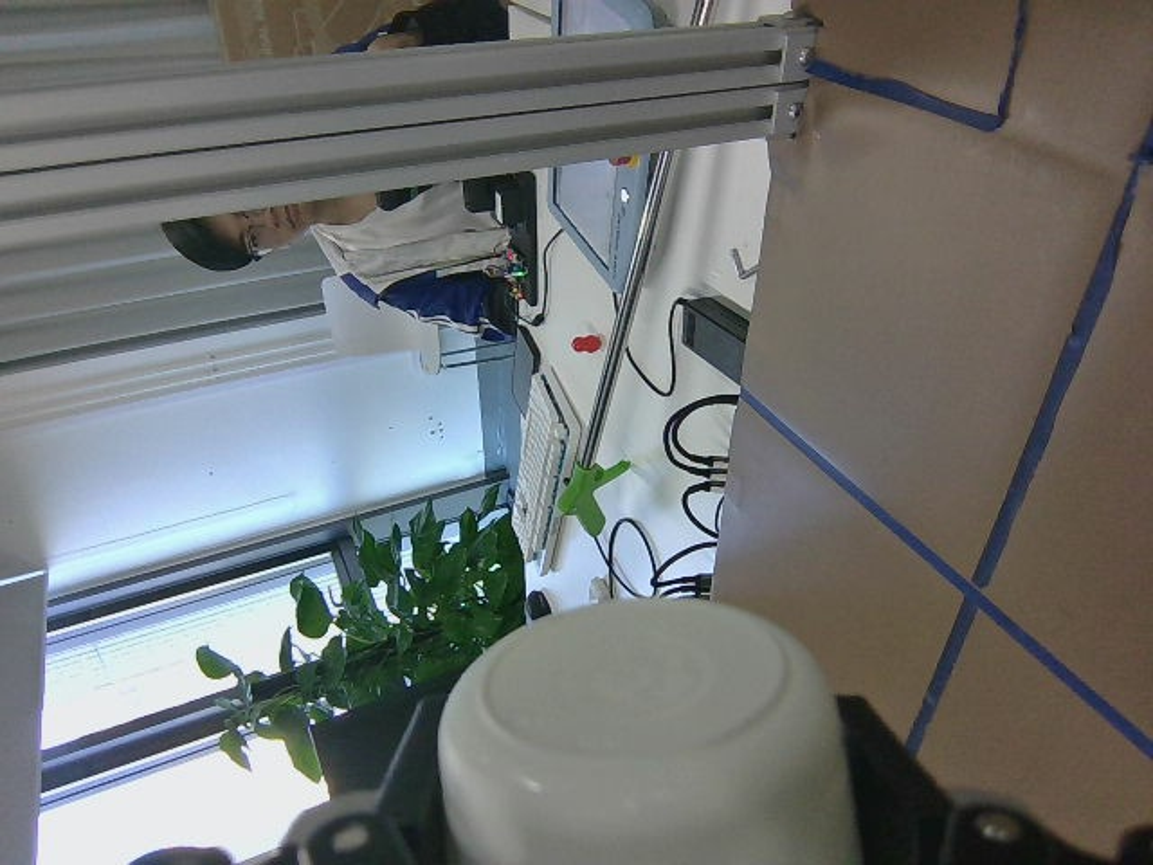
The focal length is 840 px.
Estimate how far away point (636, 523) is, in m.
1.095
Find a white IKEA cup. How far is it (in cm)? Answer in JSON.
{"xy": [631, 730], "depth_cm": 10.8}
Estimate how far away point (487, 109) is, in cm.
42.1
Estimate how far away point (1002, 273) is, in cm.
41.6
